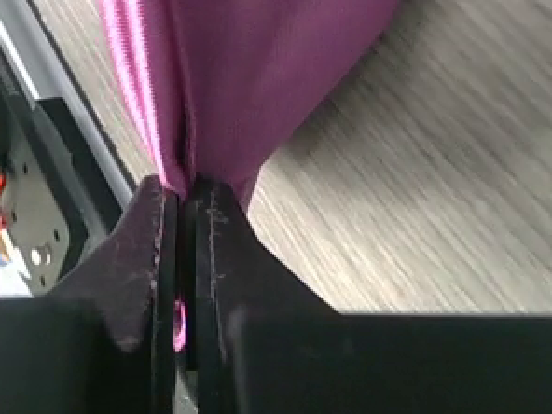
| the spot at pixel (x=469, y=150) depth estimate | 0.153 m. |
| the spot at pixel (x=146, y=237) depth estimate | 0.108 m. |
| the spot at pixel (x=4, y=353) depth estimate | 0.033 m. |
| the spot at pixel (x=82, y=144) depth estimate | 0.322 m. |
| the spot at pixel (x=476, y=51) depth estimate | 0.145 m. |
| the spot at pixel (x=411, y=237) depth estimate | 0.172 m. |
